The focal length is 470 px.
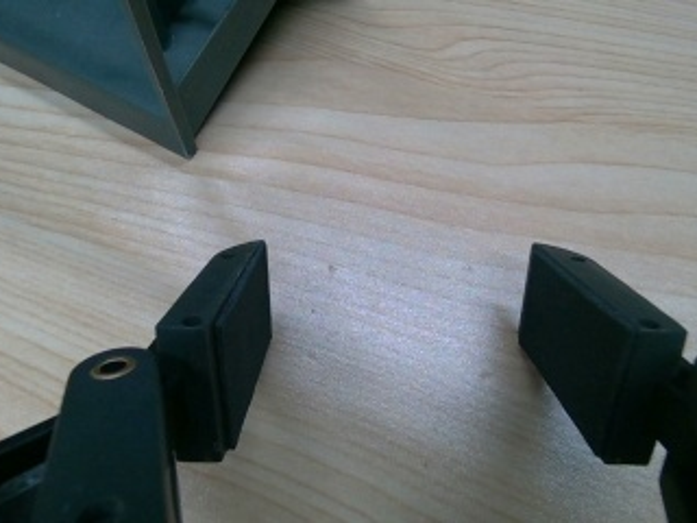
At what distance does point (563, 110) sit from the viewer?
0.140m

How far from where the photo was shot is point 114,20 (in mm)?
133

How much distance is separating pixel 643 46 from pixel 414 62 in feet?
0.254

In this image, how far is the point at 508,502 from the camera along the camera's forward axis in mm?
90

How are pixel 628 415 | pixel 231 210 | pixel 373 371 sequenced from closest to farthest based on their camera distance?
pixel 628 415, pixel 373 371, pixel 231 210

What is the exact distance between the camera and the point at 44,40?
0.134 metres

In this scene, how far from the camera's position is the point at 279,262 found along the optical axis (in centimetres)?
11.5

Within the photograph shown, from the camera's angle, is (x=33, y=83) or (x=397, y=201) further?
(x=33, y=83)

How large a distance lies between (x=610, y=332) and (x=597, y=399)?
1.1 cm

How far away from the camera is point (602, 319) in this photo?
0.069 meters

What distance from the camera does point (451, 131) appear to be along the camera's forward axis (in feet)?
0.445

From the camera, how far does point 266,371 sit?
102 millimetres

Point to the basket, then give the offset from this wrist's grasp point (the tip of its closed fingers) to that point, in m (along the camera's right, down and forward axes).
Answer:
(170,99), offset (-0.054, -0.048, 0.004)

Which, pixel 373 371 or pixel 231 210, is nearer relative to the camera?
pixel 373 371

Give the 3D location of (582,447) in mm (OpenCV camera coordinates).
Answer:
(48, 38, 94)

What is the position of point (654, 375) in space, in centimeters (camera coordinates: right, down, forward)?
(4.2, 1.6, 6.4)

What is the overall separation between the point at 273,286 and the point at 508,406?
0.058 metres

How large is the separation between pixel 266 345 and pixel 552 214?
7.9cm
